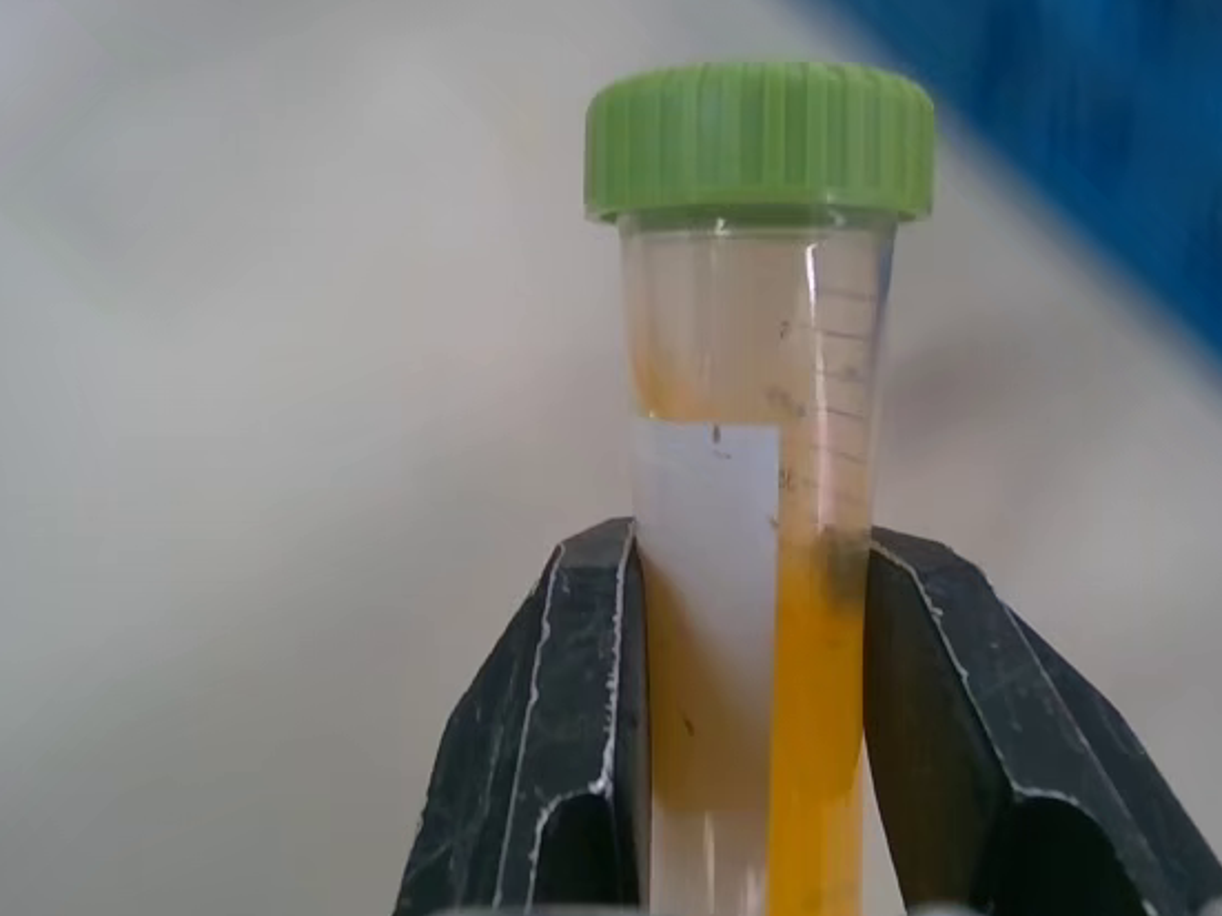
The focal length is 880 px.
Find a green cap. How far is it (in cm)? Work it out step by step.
Position in the image: (701, 136)
Endpoints: (586, 141), (932, 139)
Apparent size = sqrt((932 - 586)^2 + (141 - 139)^2) = 346 px
Physical size ≈ 3.1 cm
Distance from the camera = focal length * physical size / apparent size = 880 * 3.1 / 346 = 7.9 cm
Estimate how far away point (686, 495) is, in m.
0.079
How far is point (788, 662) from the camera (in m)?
0.080
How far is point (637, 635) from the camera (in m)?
0.075
